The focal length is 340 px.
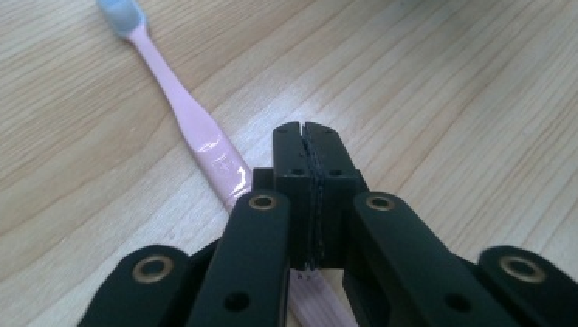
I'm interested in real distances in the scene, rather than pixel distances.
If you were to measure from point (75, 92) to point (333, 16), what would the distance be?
10.3 centimetres

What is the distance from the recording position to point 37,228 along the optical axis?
0.326 ft

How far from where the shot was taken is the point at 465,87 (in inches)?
5.23

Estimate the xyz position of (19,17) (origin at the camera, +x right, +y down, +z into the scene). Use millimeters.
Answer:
(-102, -55, 123)

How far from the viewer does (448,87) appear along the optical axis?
0.433 ft

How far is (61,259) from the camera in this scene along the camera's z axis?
0.319ft

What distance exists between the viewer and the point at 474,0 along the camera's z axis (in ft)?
0.489

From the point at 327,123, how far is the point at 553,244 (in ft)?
0.283

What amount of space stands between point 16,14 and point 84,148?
6.4 centimetres

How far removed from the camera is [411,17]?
142 millimetres

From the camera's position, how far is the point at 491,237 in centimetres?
11.3

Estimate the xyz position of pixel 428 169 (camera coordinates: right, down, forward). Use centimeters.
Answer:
(4.9, 0.2, 11.9)

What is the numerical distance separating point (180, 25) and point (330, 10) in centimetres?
6.1

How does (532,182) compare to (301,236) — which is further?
(532,182)

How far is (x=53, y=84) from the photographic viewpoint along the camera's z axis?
115 mm

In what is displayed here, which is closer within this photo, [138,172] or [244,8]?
[138,172]

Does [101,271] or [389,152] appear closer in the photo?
[101,271]

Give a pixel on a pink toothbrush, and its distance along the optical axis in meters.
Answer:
[185, 110], 0.116 meters
